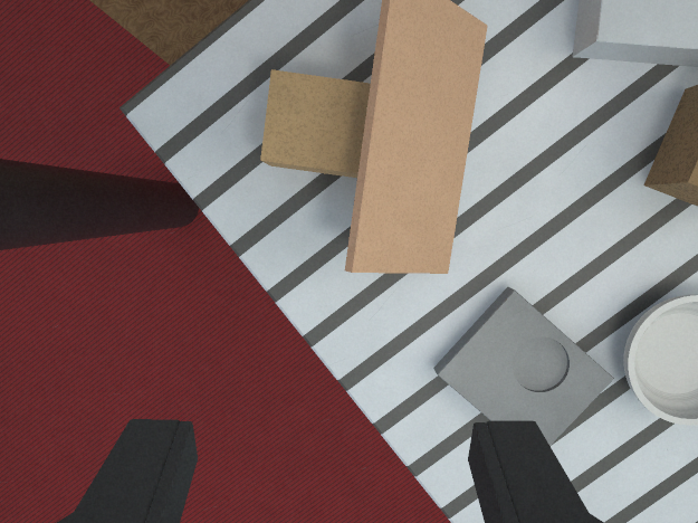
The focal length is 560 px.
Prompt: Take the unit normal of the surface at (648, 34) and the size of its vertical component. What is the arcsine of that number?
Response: ~90 degrees

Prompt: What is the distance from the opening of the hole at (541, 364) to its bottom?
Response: ~4 mm

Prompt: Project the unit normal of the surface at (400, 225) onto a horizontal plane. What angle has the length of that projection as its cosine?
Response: ~43 degrees

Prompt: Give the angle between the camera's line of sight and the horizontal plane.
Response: ~84 degrees

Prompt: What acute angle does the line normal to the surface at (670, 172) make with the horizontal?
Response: ~0 degrees

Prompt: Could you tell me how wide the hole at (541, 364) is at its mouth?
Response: ~38 mm

